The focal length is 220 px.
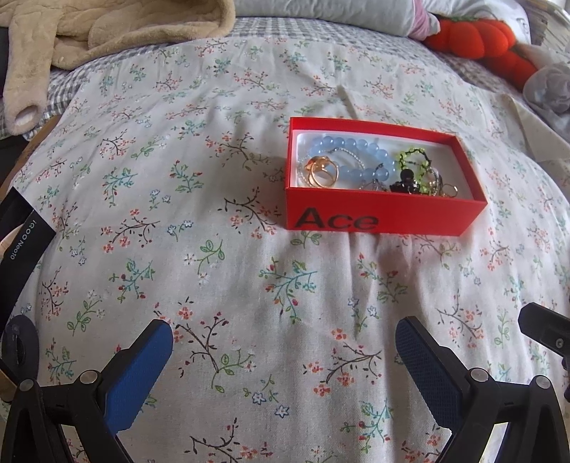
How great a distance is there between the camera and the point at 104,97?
38.9 centimetres

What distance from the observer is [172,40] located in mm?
378

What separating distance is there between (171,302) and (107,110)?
1.302ft

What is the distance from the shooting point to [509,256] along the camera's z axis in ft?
0.713

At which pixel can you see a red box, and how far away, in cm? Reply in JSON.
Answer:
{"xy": [377, 217], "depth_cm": 21.0}

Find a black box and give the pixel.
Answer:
[21, 245]

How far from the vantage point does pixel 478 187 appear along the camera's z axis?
0.190m

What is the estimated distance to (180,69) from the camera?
1.272ft

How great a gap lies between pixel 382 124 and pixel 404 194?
91mm

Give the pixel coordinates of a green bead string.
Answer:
(413, 160)

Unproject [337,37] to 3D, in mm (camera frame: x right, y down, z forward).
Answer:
(111, -438, 434)

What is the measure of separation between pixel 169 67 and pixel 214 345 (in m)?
0.492

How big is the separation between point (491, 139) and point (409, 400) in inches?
18.53

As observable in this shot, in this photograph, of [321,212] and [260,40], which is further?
[260,40]

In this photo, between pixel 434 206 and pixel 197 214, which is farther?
pixel 197 214

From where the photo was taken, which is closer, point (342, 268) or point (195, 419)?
point (195, 419)

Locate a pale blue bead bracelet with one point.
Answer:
(360, 158)

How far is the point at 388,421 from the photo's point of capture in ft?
0.476

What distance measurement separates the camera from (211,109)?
1.048 ft

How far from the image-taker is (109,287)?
18.6 cm

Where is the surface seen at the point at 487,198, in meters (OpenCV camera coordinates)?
(0.252, -0.052, 0.252)
